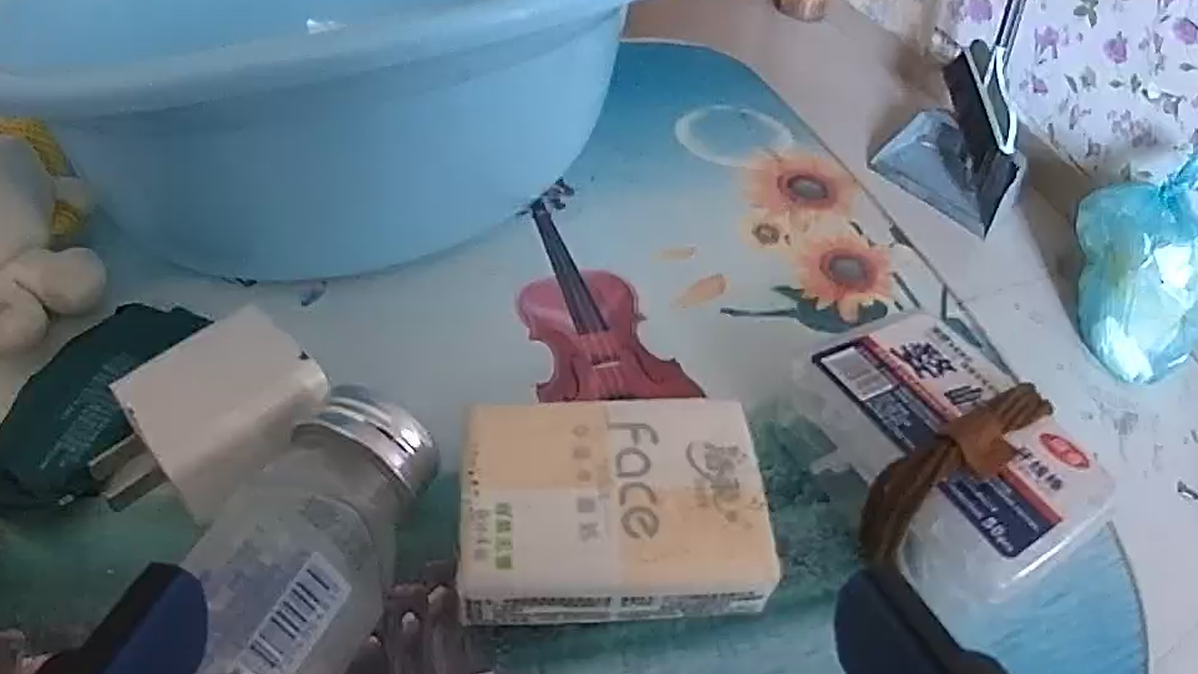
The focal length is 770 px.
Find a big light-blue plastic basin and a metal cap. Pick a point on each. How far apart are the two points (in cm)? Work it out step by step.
Big light-blue plastic basin: at (340, 70), depth: about 14.0 cm
Metal cap: at (375, 425), depth: about 15.7 cm
Gap across the image: about 7.1 cm
Depth gap = 15.7 - 14.0 = 1.7 cm
Straight-line distance = sqrt(gap across the image^2 + depth gap^2) = sqrt(7.1^2 + 1.7^2) = 7.3 cm
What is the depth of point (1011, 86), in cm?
119.9
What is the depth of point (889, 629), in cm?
8.3
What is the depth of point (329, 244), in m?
0.21
